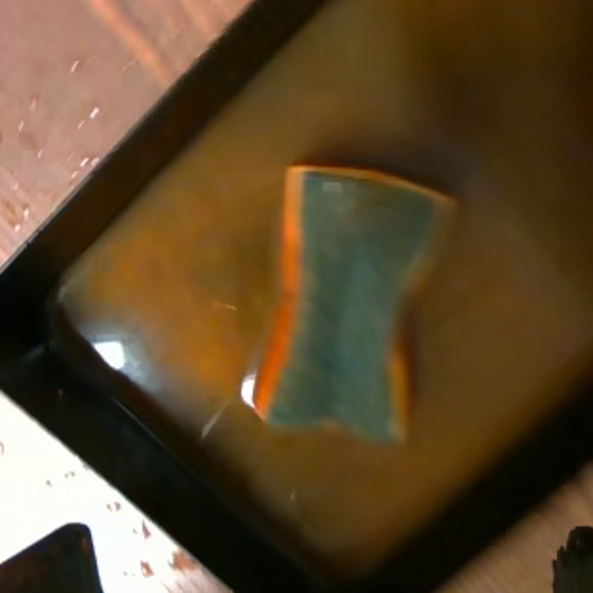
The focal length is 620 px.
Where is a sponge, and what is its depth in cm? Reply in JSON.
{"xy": [363, 225], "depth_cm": 20.0}
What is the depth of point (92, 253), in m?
0.231
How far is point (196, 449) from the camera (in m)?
0.250
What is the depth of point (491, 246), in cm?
23.2
